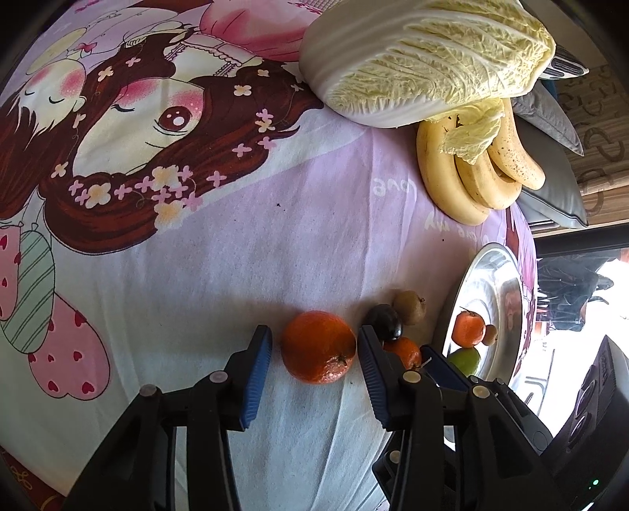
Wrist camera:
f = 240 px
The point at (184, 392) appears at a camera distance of 7 centimeters.
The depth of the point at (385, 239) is 17 centimeters.
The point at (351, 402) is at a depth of 15 centimeters.
